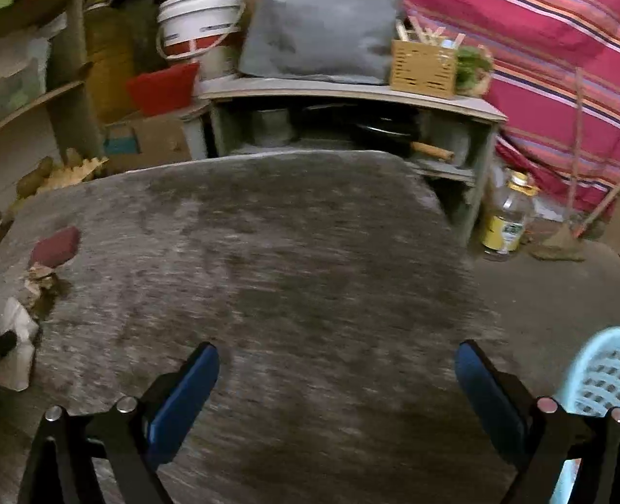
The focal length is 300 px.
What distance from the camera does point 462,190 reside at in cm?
76.3

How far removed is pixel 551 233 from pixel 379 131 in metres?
0.94

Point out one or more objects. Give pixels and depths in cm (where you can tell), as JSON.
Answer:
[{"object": "bottle", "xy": [507, 218], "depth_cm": 87.1}, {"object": "striped red cloth", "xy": [553, 34]}, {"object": "grey cushion", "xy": [320, 24], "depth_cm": 59.6}, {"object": "white wrapper", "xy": [19, 364]}, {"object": "table", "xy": [310, 252], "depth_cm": 26.7}, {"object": "low cabinet", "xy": [349, 131], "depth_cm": 80.9}]

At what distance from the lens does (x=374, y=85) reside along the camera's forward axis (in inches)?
26.54

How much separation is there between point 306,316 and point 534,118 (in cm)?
118.9

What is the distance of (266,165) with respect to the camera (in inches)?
15.90

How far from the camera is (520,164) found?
0.95 meters

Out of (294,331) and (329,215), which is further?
(329,215)

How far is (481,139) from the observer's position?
2.046ft

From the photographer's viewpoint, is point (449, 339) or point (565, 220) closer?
point (449, 339)

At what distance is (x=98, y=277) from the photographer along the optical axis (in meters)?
0.26

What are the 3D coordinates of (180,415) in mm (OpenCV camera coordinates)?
(-40, 49, 75)

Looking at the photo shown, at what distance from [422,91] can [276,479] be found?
750 millimetres

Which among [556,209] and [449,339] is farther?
[556,209]

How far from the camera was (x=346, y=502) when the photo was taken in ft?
0.38

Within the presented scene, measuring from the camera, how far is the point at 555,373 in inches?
23.50

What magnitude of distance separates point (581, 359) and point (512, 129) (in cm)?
108.5

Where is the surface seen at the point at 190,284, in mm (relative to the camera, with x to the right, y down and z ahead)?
(-105, 27, 246)
